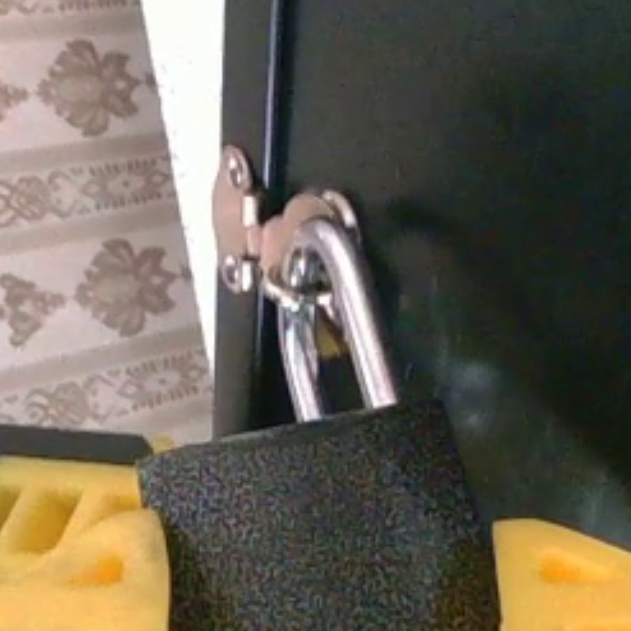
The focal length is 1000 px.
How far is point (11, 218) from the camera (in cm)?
66.6
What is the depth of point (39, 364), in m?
0.67
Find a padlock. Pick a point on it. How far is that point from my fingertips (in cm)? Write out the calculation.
Where the fingertips would meet: pixel (334, 568), depth ~ 9.3 cm
Padlock: pixel (315, 593), depth ~ 8.6 cm
Forward = object depth - fingertip depth = 8.6 - 9.3 = -0.7 cm
Right of the fingertips ~ -0.2 cm
Down from the fingertips ~ 0.0 cm
Straight-line distance = sqrt(forward**2 + right**2 + down**2) = sqrt((-0.7)**2 + (-0.2)**2 + 0.0**2) = 0.7 cm
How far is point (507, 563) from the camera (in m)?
0.08
